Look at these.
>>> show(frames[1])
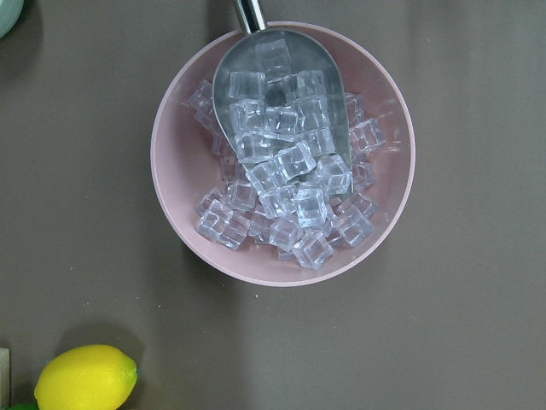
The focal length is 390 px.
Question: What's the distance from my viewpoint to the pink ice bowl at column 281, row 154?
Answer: Around 30.0 centimetres

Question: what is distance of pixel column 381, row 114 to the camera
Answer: Around 32.5 centimetres

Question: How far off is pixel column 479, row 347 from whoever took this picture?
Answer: Around 39.3 centimetres

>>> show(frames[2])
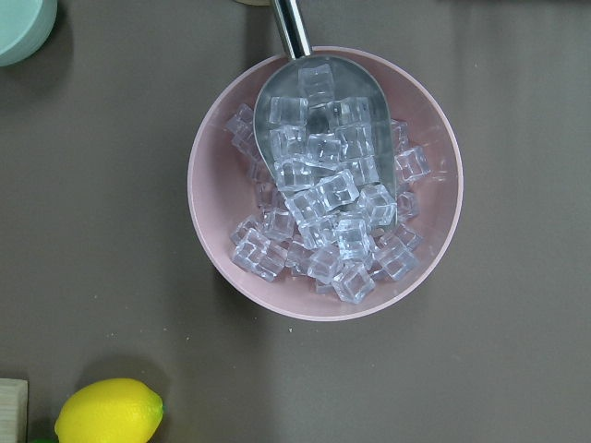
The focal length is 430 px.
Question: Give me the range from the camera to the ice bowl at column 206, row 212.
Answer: Around 32.7 centimetres

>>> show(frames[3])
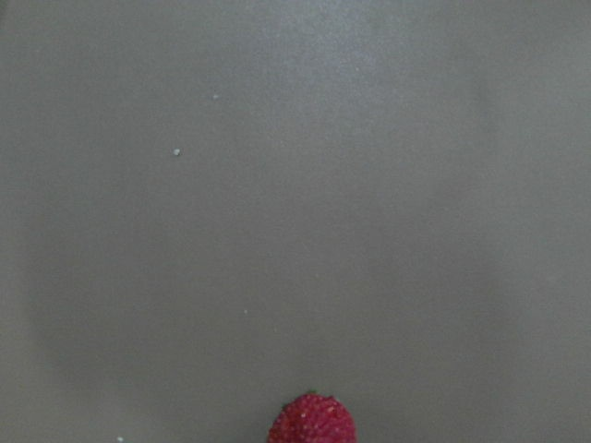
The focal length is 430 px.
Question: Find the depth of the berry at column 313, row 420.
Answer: Around 16.7 centimetres

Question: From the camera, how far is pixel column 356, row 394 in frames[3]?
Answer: Around 18.0 centimetres

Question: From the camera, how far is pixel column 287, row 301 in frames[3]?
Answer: Around 18.5 centimetres

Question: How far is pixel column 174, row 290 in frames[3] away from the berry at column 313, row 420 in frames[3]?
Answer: Around 7.9 centimetres

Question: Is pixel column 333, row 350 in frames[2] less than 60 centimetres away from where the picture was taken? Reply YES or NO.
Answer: YES

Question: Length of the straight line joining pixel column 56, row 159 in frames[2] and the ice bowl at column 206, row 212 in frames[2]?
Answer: Around 18.9 centimetres

